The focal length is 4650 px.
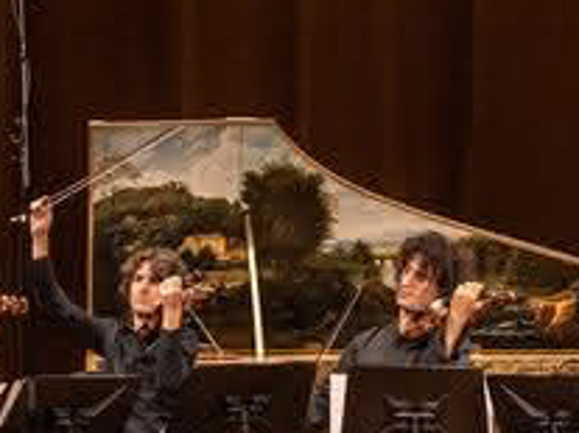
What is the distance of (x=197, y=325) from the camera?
1669 cm

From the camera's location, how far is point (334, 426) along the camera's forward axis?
14736 mm

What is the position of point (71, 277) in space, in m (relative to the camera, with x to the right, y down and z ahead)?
(-0.94, 0.26, 20.02)

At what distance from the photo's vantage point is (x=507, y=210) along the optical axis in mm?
20189

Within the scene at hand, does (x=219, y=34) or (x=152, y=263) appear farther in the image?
(x=219, y=34)

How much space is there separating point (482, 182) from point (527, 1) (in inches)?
32.5

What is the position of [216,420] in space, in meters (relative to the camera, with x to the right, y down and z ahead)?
(-0.22, 0.62, 14.17)

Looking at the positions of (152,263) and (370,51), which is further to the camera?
(370,51)

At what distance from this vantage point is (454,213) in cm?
2033

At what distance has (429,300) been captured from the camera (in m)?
15.9

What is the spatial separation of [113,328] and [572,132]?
4516 mm

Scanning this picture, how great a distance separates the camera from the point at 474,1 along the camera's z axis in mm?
20264

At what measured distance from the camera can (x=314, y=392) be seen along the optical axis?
50.3 ft

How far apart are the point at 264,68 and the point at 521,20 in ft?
3.80

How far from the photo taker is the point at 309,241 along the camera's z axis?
55.4ft

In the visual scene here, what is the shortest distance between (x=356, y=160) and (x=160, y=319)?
174 inches

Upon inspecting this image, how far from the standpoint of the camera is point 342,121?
20333 millimetres

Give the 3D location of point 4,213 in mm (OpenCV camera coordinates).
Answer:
(-1224, -12, 19967)

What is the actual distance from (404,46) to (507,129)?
0.63 m

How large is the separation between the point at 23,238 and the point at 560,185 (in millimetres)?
5816

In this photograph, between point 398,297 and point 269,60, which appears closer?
point 398,297
